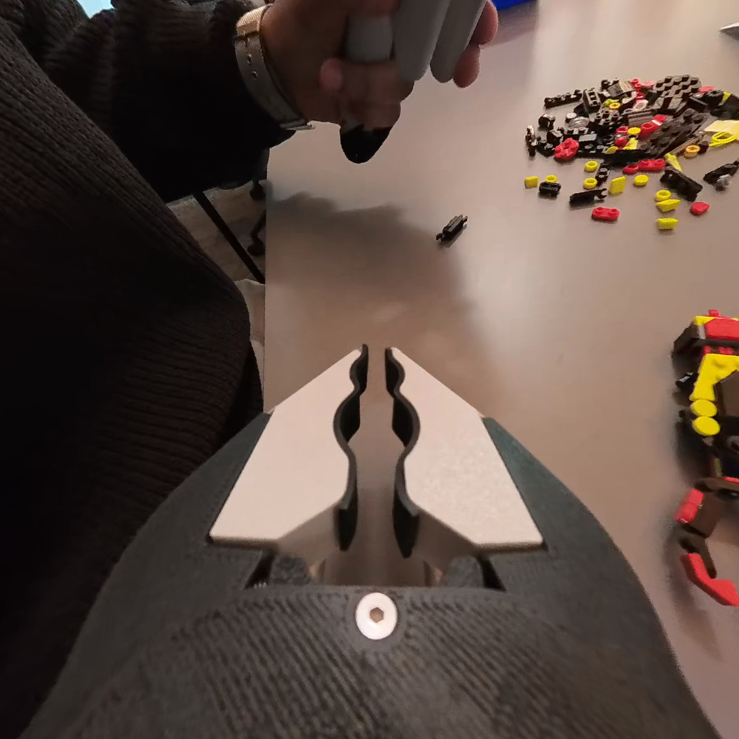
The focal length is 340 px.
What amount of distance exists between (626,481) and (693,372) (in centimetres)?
6.9

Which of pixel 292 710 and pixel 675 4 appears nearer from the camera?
pixel 292 710

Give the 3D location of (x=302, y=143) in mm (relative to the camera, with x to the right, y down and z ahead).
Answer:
(-70, -238, 372)

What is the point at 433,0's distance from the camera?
15.3cm

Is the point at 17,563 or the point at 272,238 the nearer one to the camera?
the point at 17,563

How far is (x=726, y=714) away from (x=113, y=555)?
248 millimetres

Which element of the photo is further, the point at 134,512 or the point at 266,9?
the point at 266,9

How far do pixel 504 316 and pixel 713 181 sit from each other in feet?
0.546

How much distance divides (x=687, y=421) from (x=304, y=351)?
208 mm

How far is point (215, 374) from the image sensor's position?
0.210 m

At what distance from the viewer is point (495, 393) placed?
0.187 m

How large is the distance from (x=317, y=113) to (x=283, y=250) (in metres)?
0.100

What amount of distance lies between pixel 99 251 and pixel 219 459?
161 millimetres

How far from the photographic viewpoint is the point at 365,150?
0.251 meters

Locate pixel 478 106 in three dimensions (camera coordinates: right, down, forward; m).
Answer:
(0.104, -0.248, 0.329)

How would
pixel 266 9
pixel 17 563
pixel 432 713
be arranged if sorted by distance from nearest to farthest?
pixel 432 713 → pixel 17 563 → pixel 266 9

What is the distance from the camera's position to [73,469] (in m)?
0.162

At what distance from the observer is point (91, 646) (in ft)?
0.163

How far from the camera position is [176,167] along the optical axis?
30.2 cm

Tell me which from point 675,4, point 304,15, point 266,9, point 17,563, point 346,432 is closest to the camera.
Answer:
point 346,432

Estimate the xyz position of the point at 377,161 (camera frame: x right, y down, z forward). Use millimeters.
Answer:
(9, -193, 324)

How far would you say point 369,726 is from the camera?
39mm

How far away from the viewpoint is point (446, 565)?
7.0 centimetres
